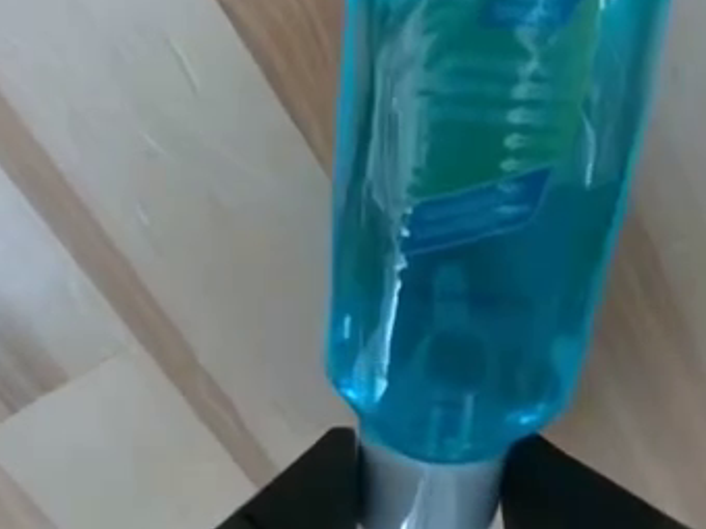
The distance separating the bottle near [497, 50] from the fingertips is 6.3 cm.
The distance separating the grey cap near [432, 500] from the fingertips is 1.9 cm.
